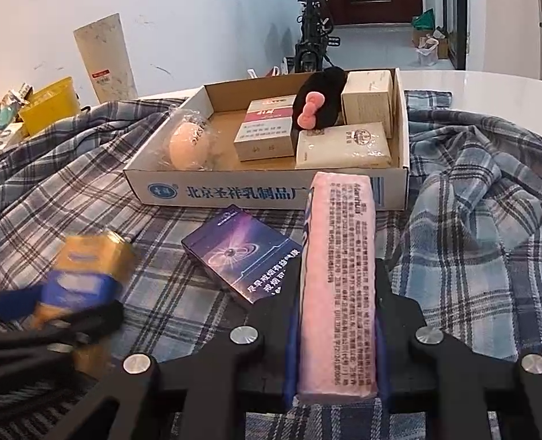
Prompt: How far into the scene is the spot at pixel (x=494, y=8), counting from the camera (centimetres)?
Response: The camera is 99.6 centimetres from the spot at pixel (x=494, y=8).

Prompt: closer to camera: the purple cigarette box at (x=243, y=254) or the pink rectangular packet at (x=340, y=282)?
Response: The closer one is the pink rectangular packet.

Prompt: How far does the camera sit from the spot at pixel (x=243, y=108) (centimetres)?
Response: About 41.9 centimetres.

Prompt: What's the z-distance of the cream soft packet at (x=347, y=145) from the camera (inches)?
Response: Roughly 10.8 inches from the viewpoint.

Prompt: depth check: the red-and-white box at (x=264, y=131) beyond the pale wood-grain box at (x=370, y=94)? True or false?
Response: true

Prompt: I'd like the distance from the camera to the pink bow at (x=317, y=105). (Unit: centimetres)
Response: I'd say 29.3 centimetres.

